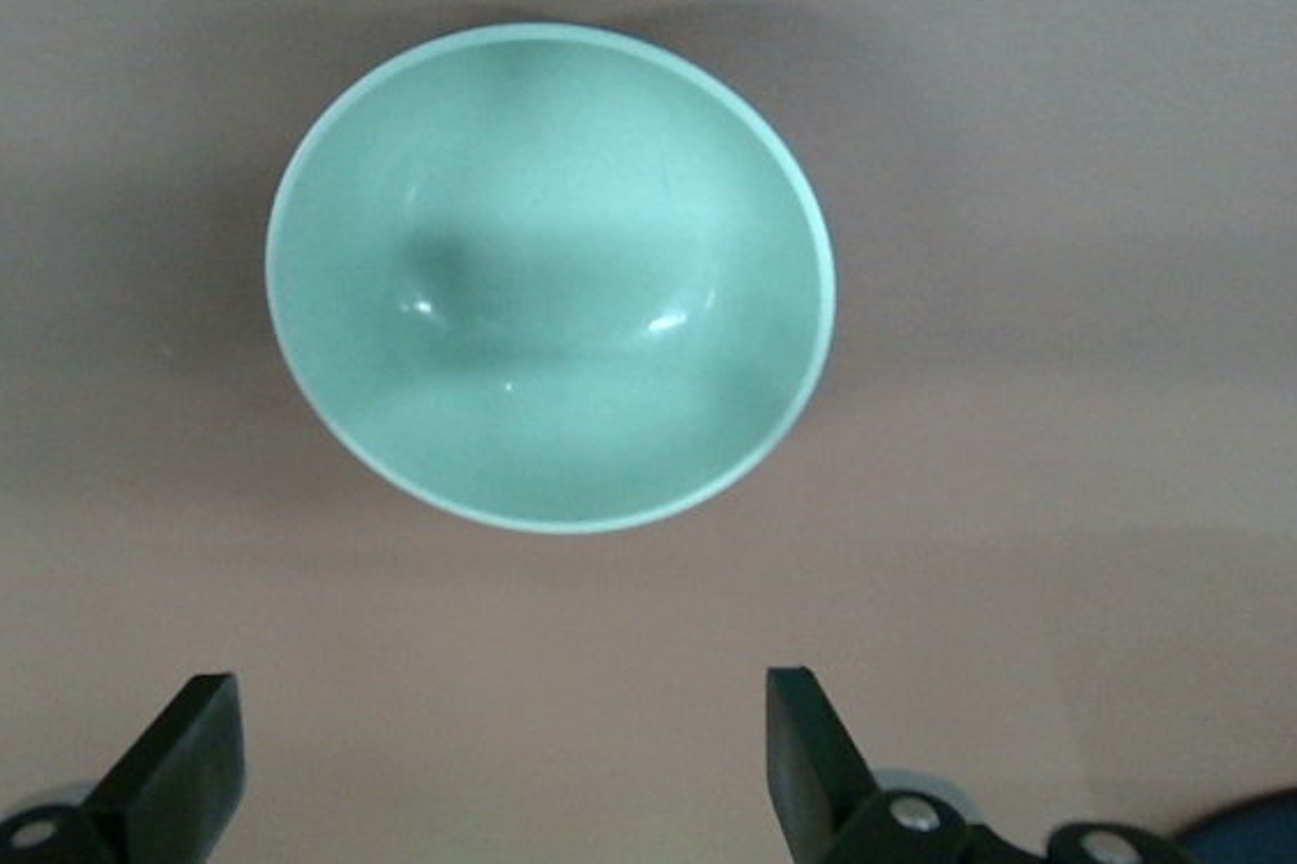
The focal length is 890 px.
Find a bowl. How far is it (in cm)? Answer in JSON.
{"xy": [549, 273], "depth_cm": 26.0}
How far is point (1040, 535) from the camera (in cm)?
30.1
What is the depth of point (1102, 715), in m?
0.343
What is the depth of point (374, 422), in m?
0.246
